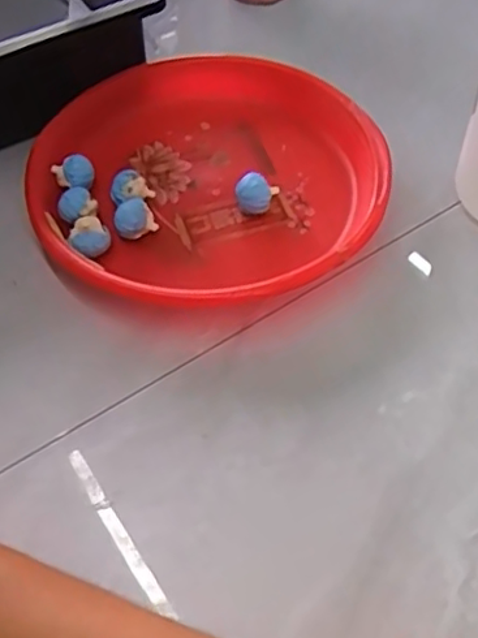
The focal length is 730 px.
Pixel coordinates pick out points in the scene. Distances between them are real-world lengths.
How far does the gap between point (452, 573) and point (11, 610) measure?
218mm

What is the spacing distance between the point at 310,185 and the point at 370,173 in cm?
4.8

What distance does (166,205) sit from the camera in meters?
0.54

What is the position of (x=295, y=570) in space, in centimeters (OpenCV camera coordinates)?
(2.9, 13.1, 38.9)

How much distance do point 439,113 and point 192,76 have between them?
22.0 centimetres

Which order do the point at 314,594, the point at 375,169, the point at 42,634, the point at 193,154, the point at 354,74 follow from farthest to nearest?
the point at 354,74
the point at 193,154
the point at 375,169
the point at 314,594
the point at 42,634

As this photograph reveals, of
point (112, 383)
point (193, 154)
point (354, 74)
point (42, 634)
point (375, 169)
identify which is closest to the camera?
point (42, 634)

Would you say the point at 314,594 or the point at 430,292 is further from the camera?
the point at 430,292

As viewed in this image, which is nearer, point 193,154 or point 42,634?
point 42,634

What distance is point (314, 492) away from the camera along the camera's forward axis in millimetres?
411

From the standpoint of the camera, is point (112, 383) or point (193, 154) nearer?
point (112, 383)

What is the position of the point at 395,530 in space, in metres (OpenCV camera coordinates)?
(0.083, 0.112, 0.397)

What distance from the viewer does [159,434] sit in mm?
436

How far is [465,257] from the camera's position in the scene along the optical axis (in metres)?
0.51

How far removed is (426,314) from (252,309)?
0.11m

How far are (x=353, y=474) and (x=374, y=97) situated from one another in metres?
0.38

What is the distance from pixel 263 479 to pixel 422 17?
1.643 feet

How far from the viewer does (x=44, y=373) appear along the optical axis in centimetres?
46.1

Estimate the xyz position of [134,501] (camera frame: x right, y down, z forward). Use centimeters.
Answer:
(-5.8, 10.1, 40.9)

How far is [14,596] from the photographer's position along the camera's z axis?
32.0 cm

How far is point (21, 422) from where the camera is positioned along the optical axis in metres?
0.44

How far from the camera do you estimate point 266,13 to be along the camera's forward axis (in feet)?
2.33

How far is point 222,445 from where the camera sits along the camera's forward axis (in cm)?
43.0
